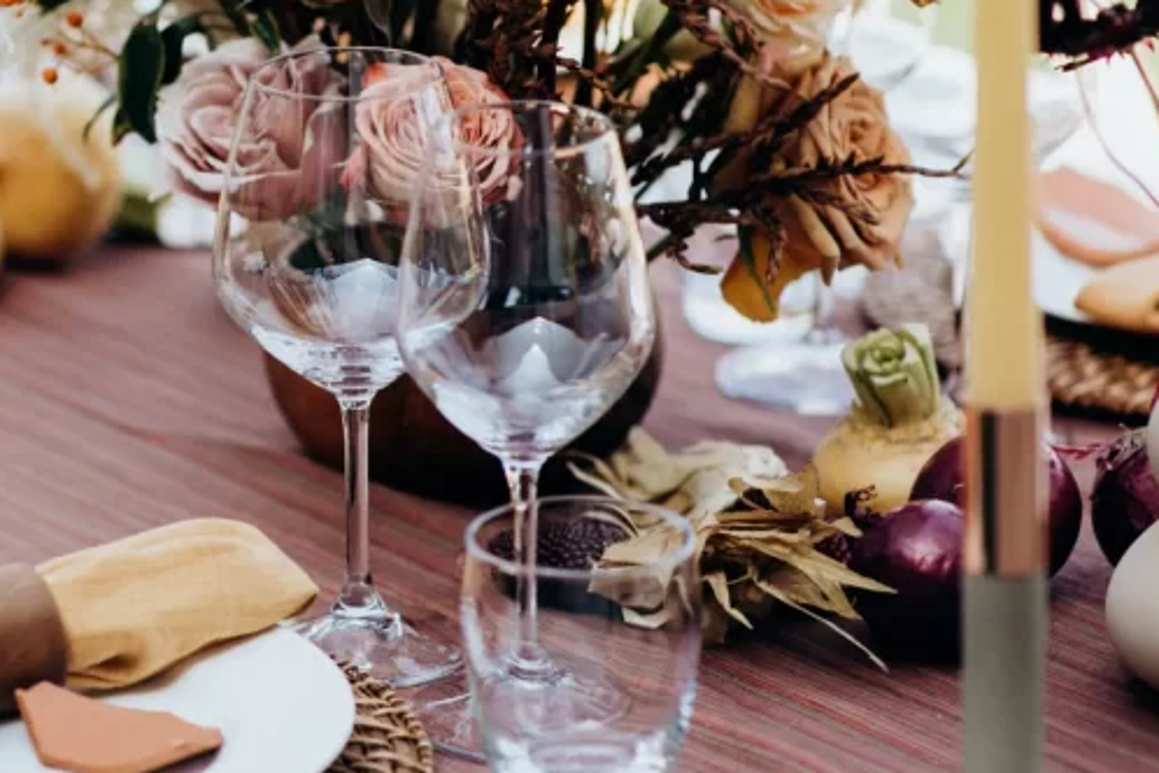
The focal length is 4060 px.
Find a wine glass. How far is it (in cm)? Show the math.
Location: (524, 308)
Endpoints: (520, 101), (555, 699)
Span in the image = sqrt((555 - 520)**2 + (699 - 101)**2) = 599 px
Physical span ~ 19.3 cm
Distance = focal length * physical span / span in the image = 4060 * 19.3 / 599 = 130.8 cm
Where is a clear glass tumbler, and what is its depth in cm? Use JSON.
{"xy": [596, 639], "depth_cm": 125.0}
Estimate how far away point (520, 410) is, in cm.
133.0
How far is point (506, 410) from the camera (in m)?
1.332
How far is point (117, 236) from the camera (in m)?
1.968
